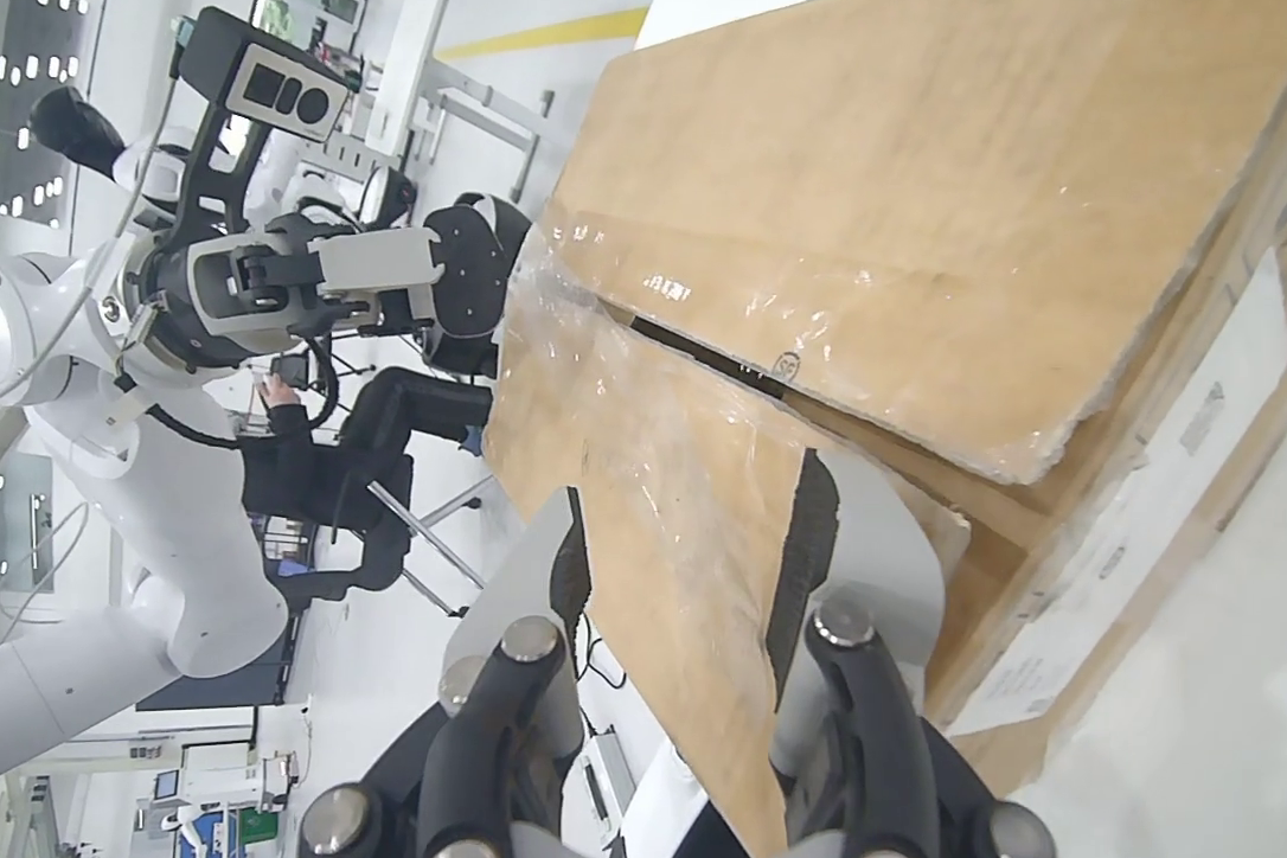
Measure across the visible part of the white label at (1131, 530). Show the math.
Real size ≈ 13.2 cm
Endpoints: (1002, 726), (1283, 302)
Apparent size = sqrt((1283 - 1002)^2 + (726 - 302)^2) = 509 px
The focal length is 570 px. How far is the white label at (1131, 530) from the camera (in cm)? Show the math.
Distance from the camera = focal length * real size / apparent size = 570 * 13.2 / 509 = 14.8 cm
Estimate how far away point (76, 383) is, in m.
0.284
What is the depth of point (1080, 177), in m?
0.104
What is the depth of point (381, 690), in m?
2.950
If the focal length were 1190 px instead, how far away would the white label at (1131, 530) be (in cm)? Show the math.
Distance from the camera = focal length * real size / apparent size = 1190 * 13.2 / 509 = 30.9 cm
